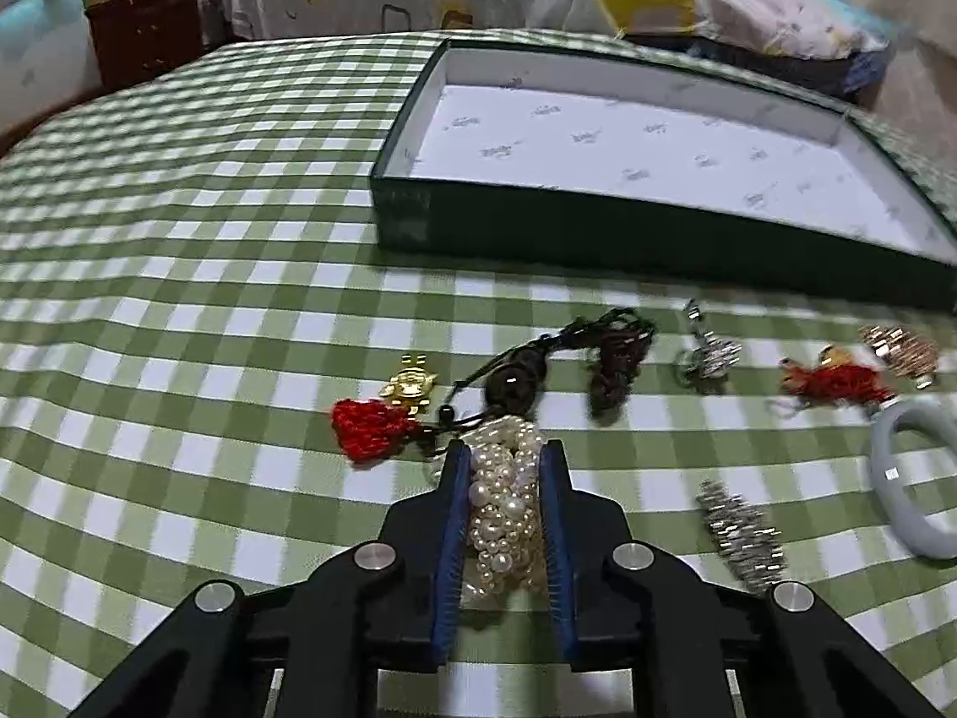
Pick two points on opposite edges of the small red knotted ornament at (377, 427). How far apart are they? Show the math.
True span ≈ 1.7 cm
Opposite edges: (371, 400), (385, 456)
Span in the image = √((385 − 371)² + (456 − 400)²) = 58 px
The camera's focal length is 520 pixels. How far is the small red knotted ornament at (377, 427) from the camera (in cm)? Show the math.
Distance from the camera = focal length × true span / span in the image = 520 × 1.7 / 58 = 15.2 cm
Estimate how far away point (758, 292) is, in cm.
21.7
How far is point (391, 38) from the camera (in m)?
0.422
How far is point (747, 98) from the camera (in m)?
0.347
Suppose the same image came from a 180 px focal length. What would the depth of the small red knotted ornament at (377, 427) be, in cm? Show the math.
Distance from the camera = focal length × true span / span in the image = 180 × 1.7 / 58 = 5.3 cm
